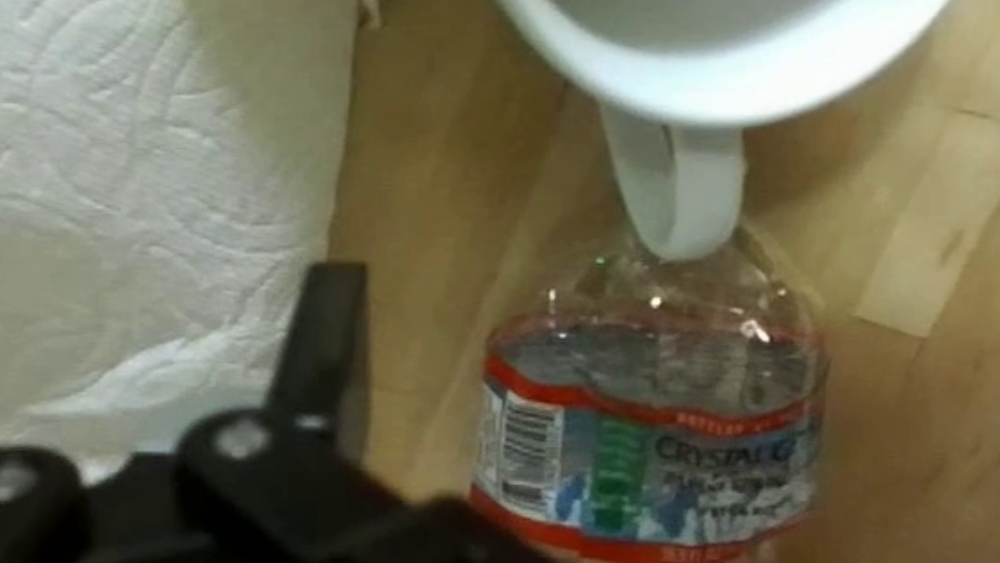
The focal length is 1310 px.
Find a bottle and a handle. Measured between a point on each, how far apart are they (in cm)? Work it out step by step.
Bottle: pixel (653, 371), depth ≈ 27.3 cm
Handle: pixel (678, 166), depth ≈ 22.1 cm
Difference in the image plane ≈ 4.3 cm
Depth difference = 27.3 − 22.1 = 5.2 cm
Total distance = √(difference in the image plane² + depth difference²) = √(4.3² + 5.2²) = 6.7 cm
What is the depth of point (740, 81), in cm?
20.1
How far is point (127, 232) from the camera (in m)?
0.267
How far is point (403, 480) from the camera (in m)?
0.323
